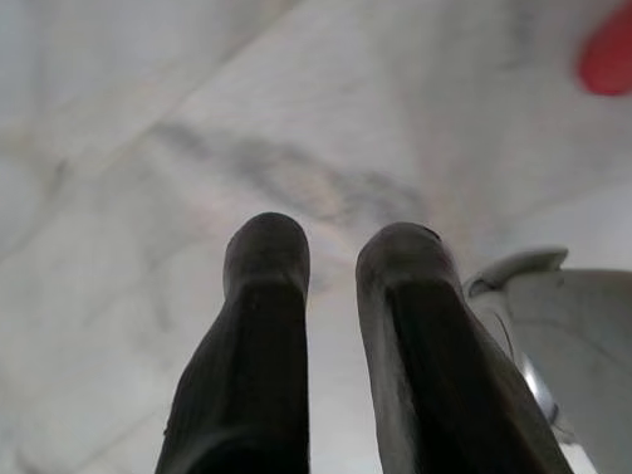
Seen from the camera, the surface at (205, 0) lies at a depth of 70.2 centimetres.
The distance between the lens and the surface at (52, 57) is 75.8 centimetres.
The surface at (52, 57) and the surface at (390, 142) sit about 54.6 centimetres from each other.
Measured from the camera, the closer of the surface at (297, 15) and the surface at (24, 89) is the surface at (297, 15).
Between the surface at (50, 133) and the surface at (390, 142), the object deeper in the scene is the surface at (50, 133).
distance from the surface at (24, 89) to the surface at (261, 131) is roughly 41.8 centimetres
